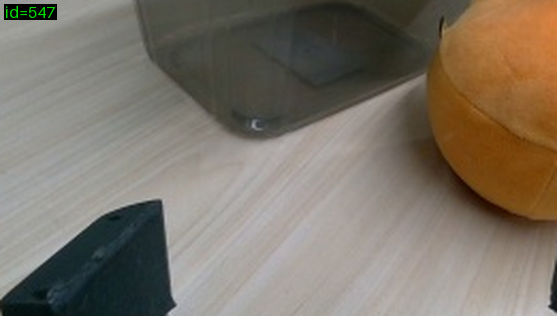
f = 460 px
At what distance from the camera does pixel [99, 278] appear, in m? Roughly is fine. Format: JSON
{"estimate_m": 0.07}

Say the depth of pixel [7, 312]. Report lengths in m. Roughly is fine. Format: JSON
{"estimate_m": 0.06}

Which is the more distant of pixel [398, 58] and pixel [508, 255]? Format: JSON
{"estimate": "pixel [398, 58]"}

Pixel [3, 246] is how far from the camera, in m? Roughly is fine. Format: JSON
{"estimate_m": 0.20}

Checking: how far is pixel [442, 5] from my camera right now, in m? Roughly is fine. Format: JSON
{"estimate_m": 0.30}

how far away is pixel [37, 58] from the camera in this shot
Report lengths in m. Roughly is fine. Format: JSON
{"estimate_m": 0.31}

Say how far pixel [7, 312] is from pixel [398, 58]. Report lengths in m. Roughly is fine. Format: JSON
{"estimate_m": 0.27}

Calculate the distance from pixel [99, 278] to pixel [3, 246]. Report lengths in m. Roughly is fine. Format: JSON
{"estimate_m": 0.16}

